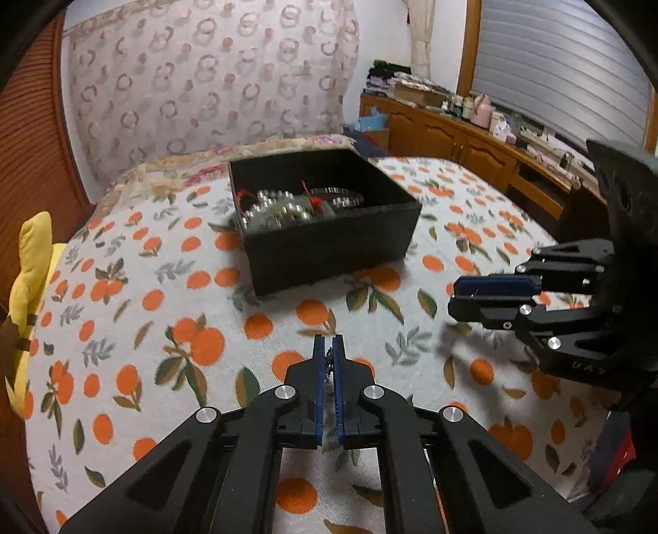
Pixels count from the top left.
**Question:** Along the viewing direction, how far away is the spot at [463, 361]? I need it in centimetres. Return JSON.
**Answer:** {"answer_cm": 14.7}

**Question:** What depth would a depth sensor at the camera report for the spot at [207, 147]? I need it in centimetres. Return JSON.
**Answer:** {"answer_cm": 168.1}

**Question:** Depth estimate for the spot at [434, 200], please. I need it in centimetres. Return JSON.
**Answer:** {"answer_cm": 30.4}

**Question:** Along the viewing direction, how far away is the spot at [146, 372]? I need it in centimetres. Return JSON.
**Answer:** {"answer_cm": 12.2}

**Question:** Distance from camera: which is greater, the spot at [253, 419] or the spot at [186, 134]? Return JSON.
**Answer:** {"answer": "spot at [186, 134]"}

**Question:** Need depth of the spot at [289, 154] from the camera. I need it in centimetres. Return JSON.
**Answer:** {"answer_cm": 23.4}

